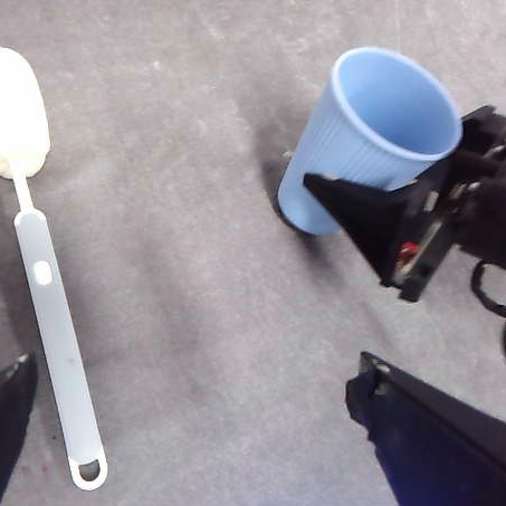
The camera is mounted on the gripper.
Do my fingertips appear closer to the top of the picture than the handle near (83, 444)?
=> yes
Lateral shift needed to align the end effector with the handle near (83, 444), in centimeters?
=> left 6.3 centimeters
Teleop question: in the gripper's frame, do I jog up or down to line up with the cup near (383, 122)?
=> up
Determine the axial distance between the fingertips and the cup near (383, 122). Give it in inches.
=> around 9.9 inches
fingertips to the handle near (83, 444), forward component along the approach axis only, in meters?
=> around 0.113 meters
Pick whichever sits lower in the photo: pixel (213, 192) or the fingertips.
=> the fingertips
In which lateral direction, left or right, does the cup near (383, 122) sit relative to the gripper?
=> right
